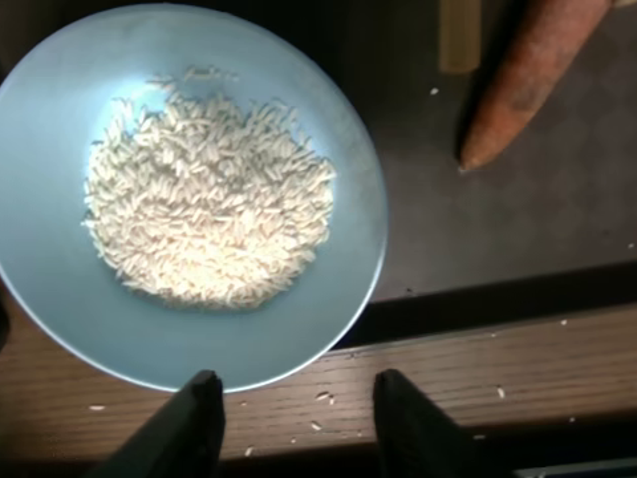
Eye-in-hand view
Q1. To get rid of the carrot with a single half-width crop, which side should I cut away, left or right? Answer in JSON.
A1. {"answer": "right"}

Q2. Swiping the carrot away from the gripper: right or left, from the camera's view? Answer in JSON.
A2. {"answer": "right"}

